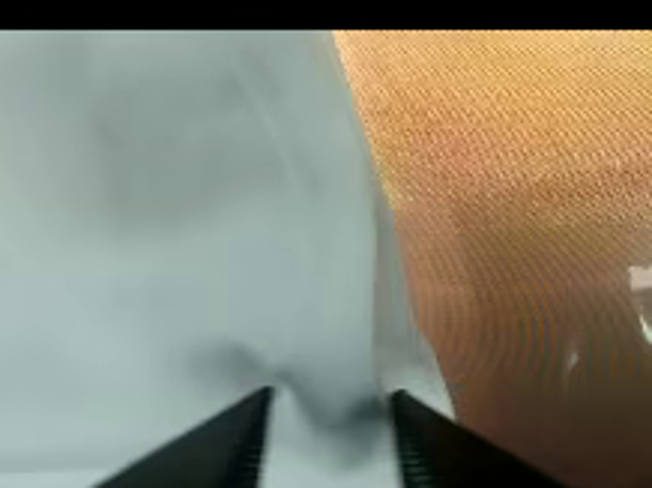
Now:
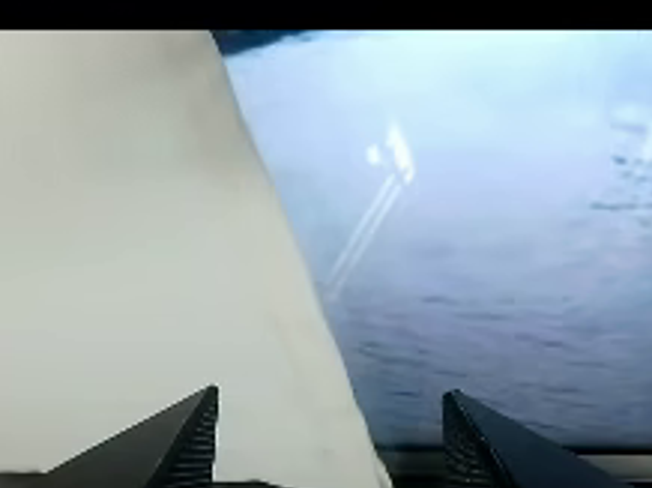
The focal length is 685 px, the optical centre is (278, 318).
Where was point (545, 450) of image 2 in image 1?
on the gripper
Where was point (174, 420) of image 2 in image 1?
on the gripper
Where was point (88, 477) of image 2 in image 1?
on the gripper
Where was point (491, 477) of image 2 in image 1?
on the gripper
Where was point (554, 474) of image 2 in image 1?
on the gripper
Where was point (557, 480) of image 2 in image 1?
on the gripper
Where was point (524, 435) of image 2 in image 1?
on the gripper
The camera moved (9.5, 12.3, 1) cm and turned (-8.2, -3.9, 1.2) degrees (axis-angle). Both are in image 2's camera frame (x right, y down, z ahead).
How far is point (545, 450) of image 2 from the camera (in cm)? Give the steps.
In image 1: it moves with the camera, so can't triangulate
Depth by eye ≈ 13.5 cm
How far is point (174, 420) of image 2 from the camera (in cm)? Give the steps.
In image 1: it moves with the camera, so can't triangulate
Depth by eye ≈ 15.2 cm
